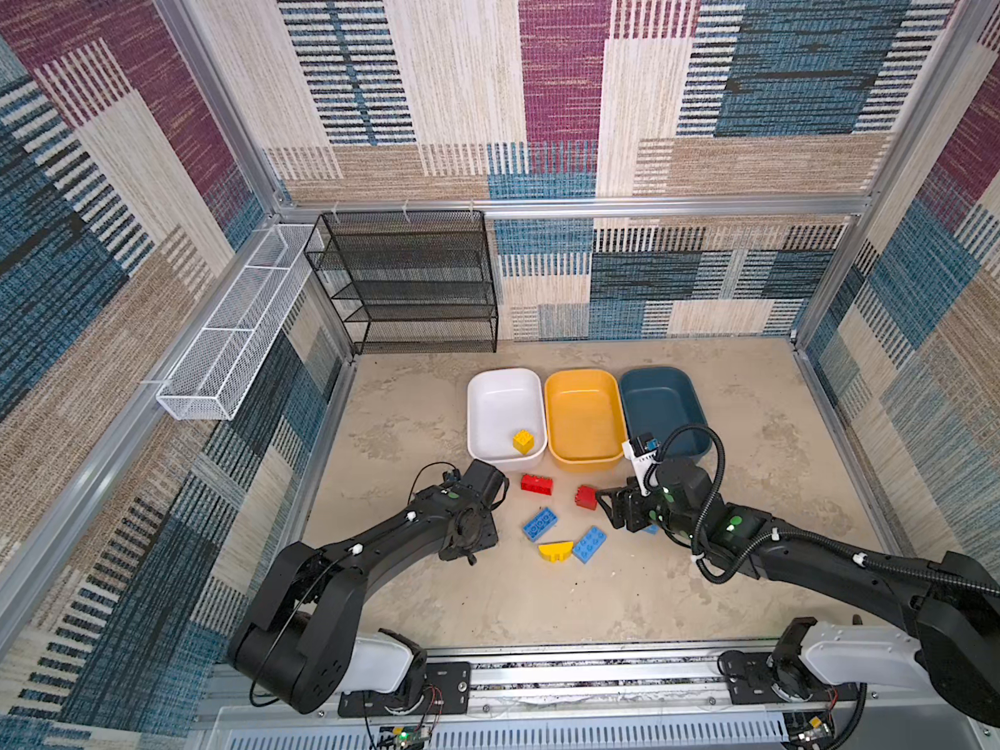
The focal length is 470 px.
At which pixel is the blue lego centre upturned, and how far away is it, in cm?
(542, 522), 90.8 cm
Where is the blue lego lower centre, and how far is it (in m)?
(592, 540), 0.887 m
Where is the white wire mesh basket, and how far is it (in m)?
(282, 262), 0.912 m
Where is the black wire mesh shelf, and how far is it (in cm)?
(399, 281), 112.2 cm
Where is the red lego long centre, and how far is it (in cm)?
(529, 482), 95.4 cm
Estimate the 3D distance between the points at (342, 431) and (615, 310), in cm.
71.5
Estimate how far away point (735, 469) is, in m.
0.997
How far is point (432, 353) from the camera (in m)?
1.223
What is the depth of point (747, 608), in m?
0.826
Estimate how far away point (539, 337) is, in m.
1.265
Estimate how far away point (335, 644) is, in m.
0.428
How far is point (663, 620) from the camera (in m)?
0.815
